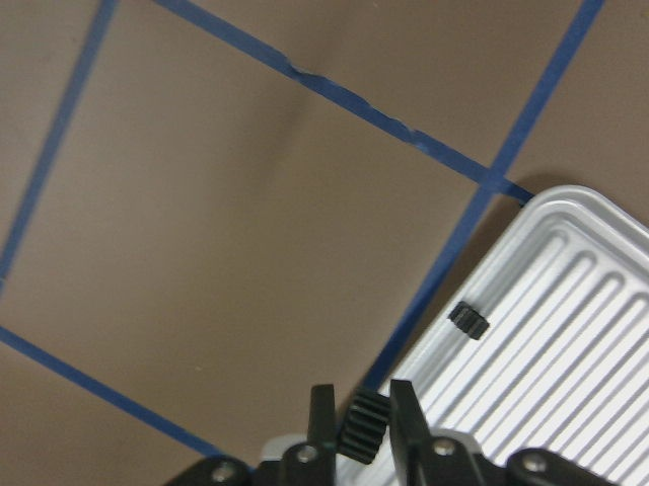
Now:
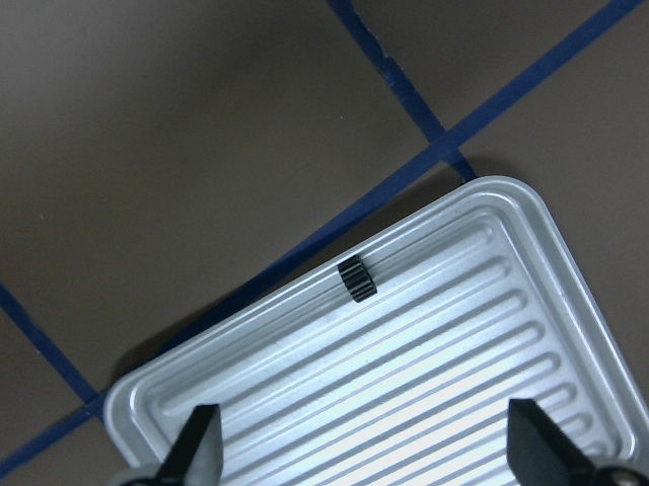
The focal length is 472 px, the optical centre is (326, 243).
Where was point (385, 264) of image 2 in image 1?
[486, 297]
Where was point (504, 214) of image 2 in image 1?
[568, 214]
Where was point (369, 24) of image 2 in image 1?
[388, 115]
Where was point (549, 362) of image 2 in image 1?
out of view
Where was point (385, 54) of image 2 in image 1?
[411, 131]
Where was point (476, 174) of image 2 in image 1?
[530, 193]
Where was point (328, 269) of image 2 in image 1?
[440, 321]
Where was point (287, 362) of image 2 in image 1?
[438, 410]
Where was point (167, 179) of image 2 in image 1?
[281, 302]
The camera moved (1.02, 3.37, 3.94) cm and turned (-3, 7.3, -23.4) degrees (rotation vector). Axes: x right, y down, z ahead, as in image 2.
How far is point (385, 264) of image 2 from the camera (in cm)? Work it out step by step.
Same point in image 1: (486, 297)
Lens distortion: small
Without the rotation = (486, 297) rotated by (3, -7.3, 23.4) degrees = (394, 316)
Parallax in y = 316 - 264 = 52 px
Pixels from centre = 316 - 243 = 73 px
Depth = (focal length * move down - pixels from centre * move ahead) / parallax = (472 * 3.37 - 73 * 3.94) / 52 = (1590.64 - 287.62) / 52 = 1303.02 / 52 = 25.1 cm
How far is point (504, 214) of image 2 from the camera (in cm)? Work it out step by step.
Same point in image 1: (568, 214)
Lens distortion: small
Without the rotation = (568, 214) rotated by (3, -7.3, 23.4) degrees = (495, 274)
Parallax in y = 274 - 214 = 60 px
Pixels from centre = 274 - 243 = 31 px
Depth = (focal length * move down - pixels from centre * move ahead) / parallax = (472 * 3.37 - 31 * 3.94) / 60 = (1590.64 - 122.14) / 60 = 1468.5 / 60 = 24.5 cm
